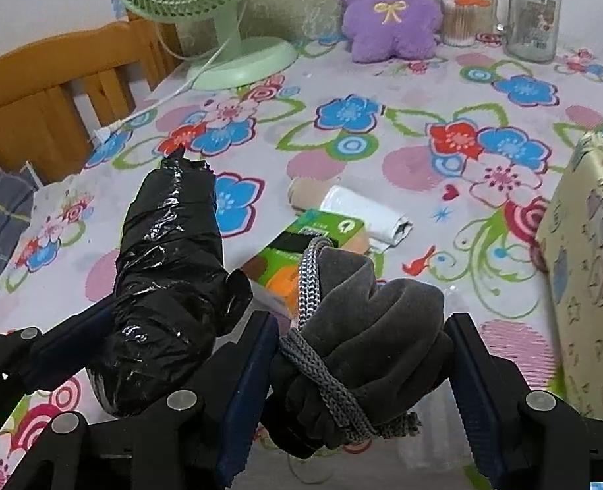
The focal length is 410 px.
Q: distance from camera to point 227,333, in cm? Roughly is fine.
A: 14cm
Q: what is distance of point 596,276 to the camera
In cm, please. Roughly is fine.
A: 15cm
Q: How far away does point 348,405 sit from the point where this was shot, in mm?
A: 99mm
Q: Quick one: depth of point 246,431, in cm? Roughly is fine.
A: 9cm
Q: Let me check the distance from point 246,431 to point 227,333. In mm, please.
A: 58mm
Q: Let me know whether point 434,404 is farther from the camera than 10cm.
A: yes
